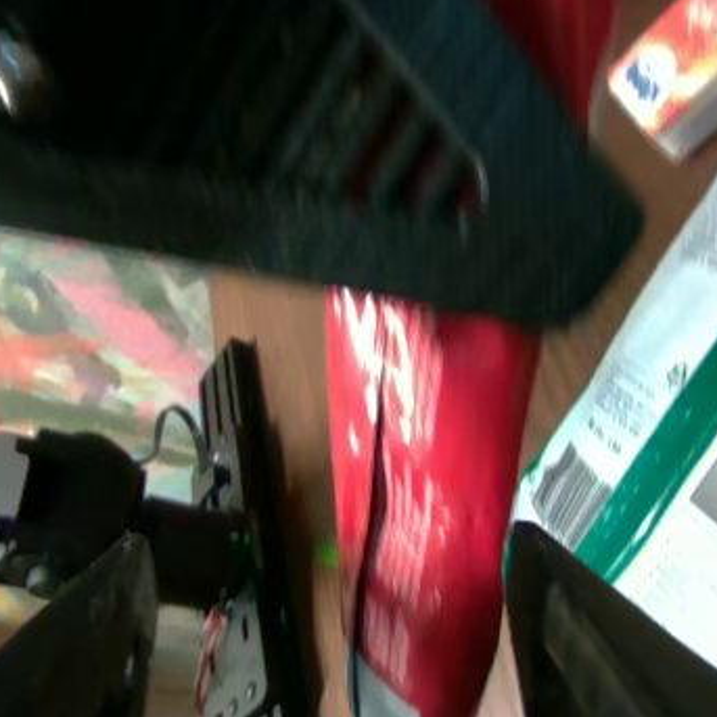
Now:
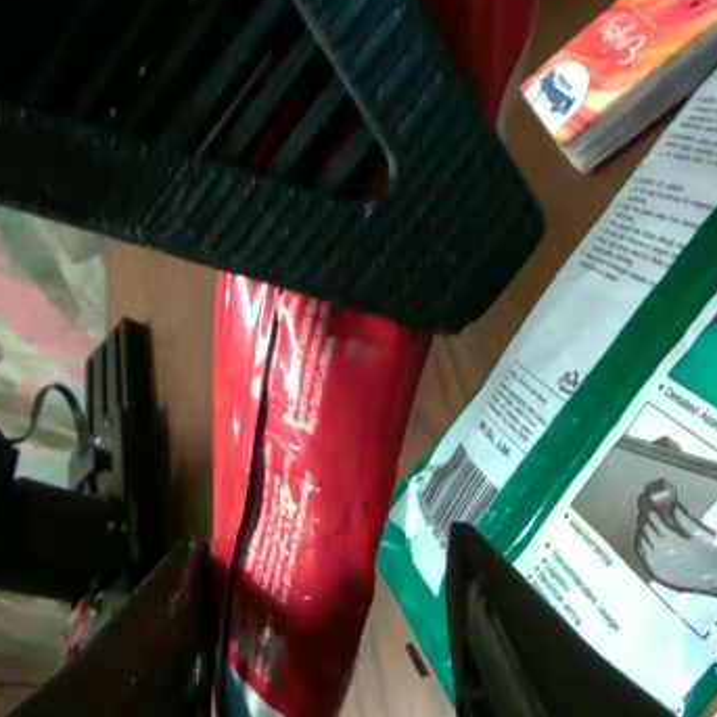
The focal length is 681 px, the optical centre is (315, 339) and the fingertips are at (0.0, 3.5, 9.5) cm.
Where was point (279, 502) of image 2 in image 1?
[403, 506]
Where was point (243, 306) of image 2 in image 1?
[351, 322]
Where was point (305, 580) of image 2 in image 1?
[433, 580]
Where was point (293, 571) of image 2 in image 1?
[422, 573]
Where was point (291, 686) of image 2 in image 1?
[424, 684]
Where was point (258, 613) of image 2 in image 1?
[389, 615]
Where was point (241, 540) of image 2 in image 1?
[368, 545]
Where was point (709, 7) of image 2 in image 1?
out of view
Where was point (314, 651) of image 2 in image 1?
[446, 650]
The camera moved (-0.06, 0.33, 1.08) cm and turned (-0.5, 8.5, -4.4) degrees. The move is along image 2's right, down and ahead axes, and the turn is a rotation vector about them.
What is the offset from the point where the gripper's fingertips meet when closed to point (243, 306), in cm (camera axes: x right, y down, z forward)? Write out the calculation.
In image 1: (351, 322)
Lens distortion: small
Without the rotation = (351, 322) rotated by (0.5, -8.5, 4.4) degrees = (251, 315)
Disparity in y = 315 - 306 = 9 px, too small to triangulate
Depth by eye: about 7.6 cm
Right of the camera = (x - centre x) * depth / focal length = (243 - 315) * 7.6 / 681 = -0.8 cm
Down from the camera = (y - centre y) * depth / focal length = (306 - 339) * 7.6 / 681 = -0.4 cm
From the fingertips = (right, down, depth) - fingertips = (-0.8, -0.4, 7.6) - (0.0, 3.5, 9.5) = (-0.8, -3.9, -1.9) cm
Between the fingers? no
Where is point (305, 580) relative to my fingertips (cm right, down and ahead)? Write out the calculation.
In image 1: (433, 580)
Lens distortion: small
Without the rotation = (433, 580) rotated by (0.5, -8.5, 4.4) degrees = (312, 575)
Disparity in x = 312 - 305 = 7 px, too small to triangulate
Depth by eye: about 7.5 cm
Right of the camera = (x - centre x) * depth / focal length = (305 - 315) * 7.5 / 681 = -0.1 cm
Down from the camera = (y - centre y) * depth / focal length = (580 - 339) * 7.5 / 681 = 2.7 cm
From the fingertips = (right, down, depth) - fingertips = (-0.1, 2.7, 7.5) - (0.0, 3.5, 9.5) = (-0.1, -0.8, -2.0) cm
Between the fingers? maybe
